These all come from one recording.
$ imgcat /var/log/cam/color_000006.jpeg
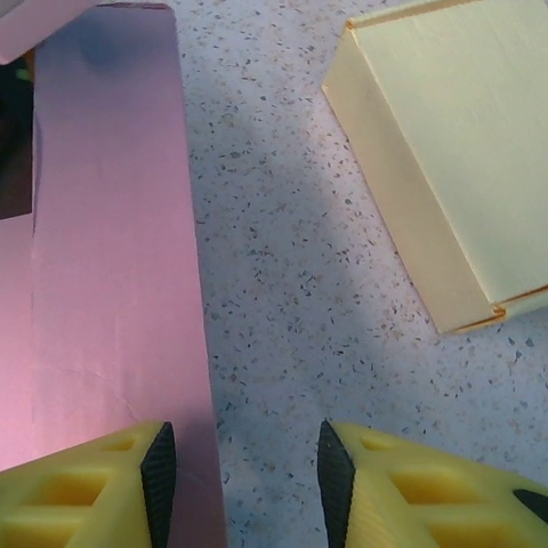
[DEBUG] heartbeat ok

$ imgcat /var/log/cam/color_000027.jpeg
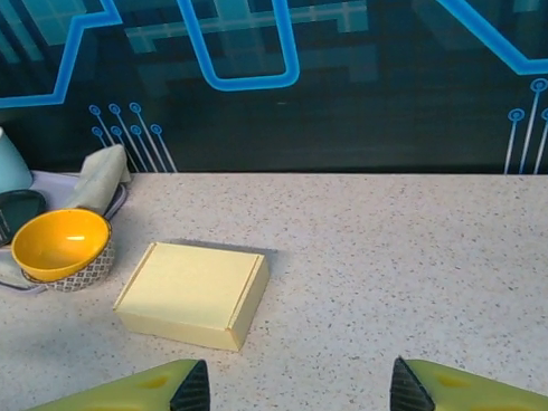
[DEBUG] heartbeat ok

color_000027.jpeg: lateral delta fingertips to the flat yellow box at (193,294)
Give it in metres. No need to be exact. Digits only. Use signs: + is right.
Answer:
-0.11
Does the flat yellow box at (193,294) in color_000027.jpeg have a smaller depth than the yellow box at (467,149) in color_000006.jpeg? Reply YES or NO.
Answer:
NO
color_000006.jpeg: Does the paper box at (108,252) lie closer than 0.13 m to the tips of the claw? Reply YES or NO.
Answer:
YES
